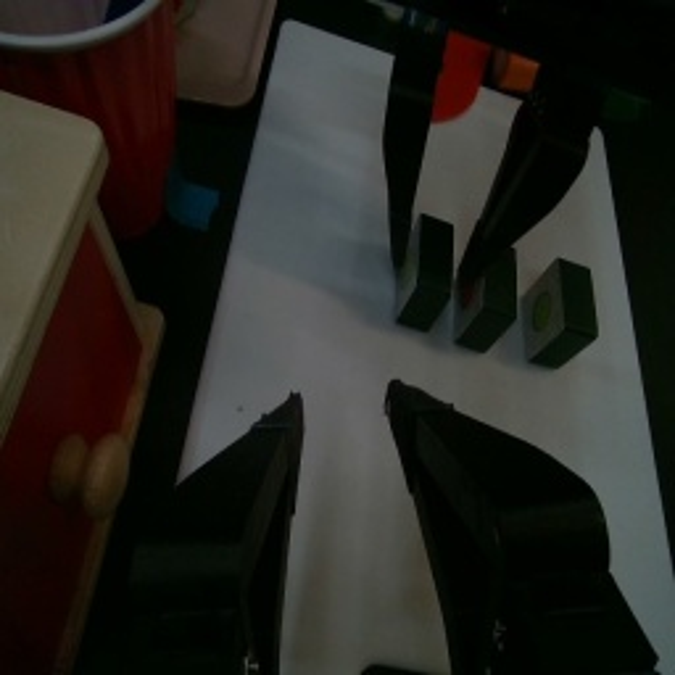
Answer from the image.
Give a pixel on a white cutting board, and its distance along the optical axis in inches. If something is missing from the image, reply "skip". (317, 291), 9 in
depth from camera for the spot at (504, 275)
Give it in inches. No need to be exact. 8 in
